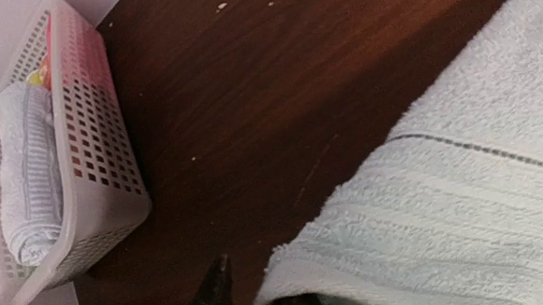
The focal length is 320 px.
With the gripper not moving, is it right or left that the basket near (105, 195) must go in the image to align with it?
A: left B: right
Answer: B
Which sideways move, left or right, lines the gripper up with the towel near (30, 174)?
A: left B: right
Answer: A
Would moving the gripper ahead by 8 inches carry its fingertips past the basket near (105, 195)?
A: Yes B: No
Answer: A
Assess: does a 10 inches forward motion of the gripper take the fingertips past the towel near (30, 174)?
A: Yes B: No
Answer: A
